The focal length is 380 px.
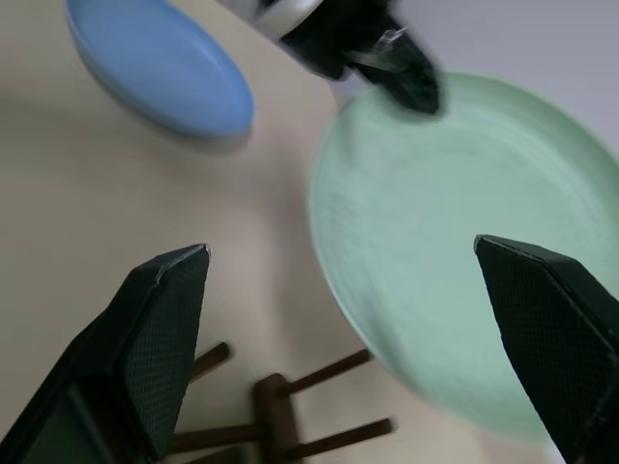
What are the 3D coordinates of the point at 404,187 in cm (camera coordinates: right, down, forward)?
(5.7, -2.6, 21.5)

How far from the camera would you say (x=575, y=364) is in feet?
0.21

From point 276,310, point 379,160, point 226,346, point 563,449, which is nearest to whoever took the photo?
point 563,449

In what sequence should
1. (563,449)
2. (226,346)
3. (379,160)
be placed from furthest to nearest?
(379,160)
(226,346)
(563,449)

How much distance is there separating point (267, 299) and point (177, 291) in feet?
0.75

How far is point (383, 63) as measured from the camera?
192mm

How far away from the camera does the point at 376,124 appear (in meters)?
0.22

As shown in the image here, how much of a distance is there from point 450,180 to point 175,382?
0.19 meters

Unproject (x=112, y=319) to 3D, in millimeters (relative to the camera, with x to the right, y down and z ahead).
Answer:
(-32, 15, 64)

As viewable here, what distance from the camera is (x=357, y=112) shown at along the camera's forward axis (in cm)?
21.9

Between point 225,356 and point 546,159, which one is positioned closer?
point 225,356

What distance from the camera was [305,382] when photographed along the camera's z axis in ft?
0.79

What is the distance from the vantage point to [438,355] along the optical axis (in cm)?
17.0

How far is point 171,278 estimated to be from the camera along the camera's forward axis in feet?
0.25

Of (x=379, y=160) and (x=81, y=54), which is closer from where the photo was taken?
(x=379, y=160)

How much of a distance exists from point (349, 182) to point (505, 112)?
0.12 meters

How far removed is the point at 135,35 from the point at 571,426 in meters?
0.44

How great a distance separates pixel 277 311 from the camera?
11.96 inches

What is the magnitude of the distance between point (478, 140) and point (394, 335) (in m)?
0.14

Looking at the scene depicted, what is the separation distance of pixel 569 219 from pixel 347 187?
5.29 inches

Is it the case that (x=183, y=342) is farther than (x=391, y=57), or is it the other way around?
(x=391, y=57)

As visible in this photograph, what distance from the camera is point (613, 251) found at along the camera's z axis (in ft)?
0.69

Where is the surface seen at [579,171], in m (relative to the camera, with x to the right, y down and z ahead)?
(0.165, -0.036, 0.226)
